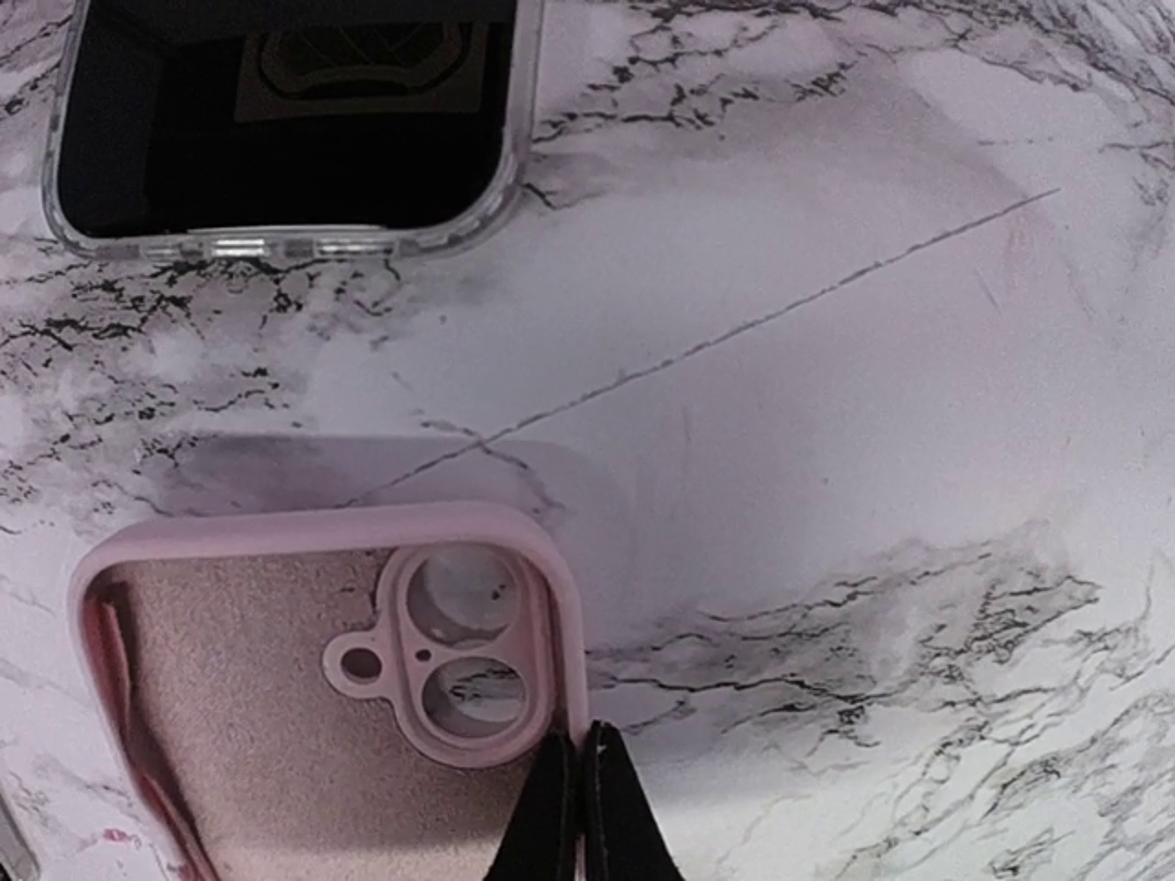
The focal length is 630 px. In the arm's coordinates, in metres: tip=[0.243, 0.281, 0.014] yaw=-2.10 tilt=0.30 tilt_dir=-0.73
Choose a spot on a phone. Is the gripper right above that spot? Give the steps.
Phone: at (226, 127)
Where the gripper would land: (577, 740)
Error right in the picture: about -0.047 m
Error up in the picture: about 0.096 m
Picture right, in the arm's axes = (cos(yaw), sin(yaw)) = (cos(-2.10), sin(-2.10)) = (-0.505, -0.863)
Picture up, in the arm's axes = (-sin(yaw), cos(yaw)) = (0.863, -0.505)
Move = error right * picture right + error up * picture up = -0.047 * (-0.505, -0.863) + 0.096 * (0.863, -0.505) = (0.107, -0.008) m
Goal = tip + move = (0.243, 0.281) + (0.107, -0.008) = (0.350, 0.273) m
Length of the move = sqrt(0.107^2 + (-0.008)^2) = 0.107 m
Lined up (within 0.02 m)? 0.107 >= 0.02, so no
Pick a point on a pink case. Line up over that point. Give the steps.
Pink case: at (226, 546)
Where the gripper would land: (577, 740)
Error right in the picture: about -0.052 m
Error up in the picture: about 0.037 m
Picture right, in the arm's axes = (cos(yaw), sin(yaw)) = (cos(-2.10), sin(-2.10)) = (-0.505, -0.863)
Picture up, in the arm's axes = (-sin(yaw), cos(yaw)) = (0.863, -0.505)
Move = error right * picture right + error up * picture up = -0.052 * (-0.505, -0.863) + 0.037 * (0.863, -0.505) = (0.058, 0.026) m
Goal = tip + move = (0.243, 0.281) + (0.058, 0.026) = (0.301, 0.307) m
Length of the move = sqrt(0.058^2 + 0.026^2) = 0.064 m
Lined up already (within 0.02 m)? 0.064 >= 0.02, so no
